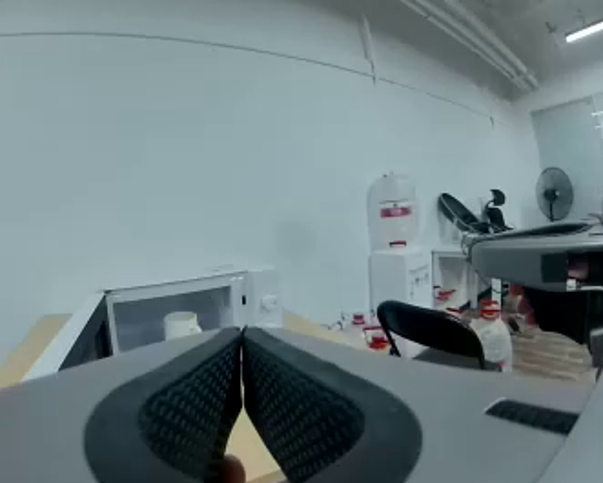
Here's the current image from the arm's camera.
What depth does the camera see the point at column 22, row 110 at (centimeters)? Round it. 69 cm
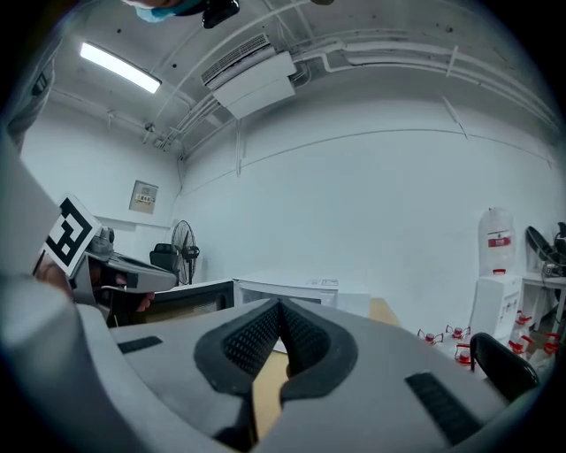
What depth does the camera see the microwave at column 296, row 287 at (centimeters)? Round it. 36 cm
